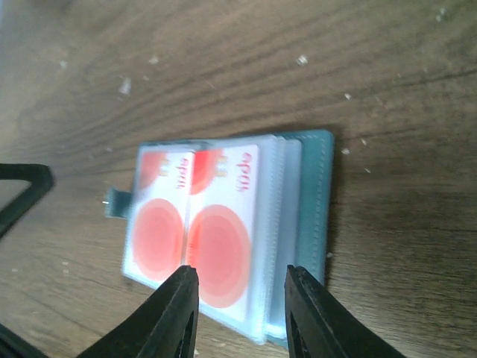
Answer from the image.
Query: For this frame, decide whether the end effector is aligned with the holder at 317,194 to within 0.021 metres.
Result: No
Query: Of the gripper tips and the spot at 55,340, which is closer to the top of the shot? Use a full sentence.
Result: The gripper tips are closer to the top edge than the spot at 55,340.
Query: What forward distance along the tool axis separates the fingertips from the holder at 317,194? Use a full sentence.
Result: The approach depth from the fingertips to the holder at 317,194 is about 46 millimetres.
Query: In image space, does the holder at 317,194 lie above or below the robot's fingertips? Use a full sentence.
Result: The holder at 317,194 appears above the robot's fingertips in the photo.
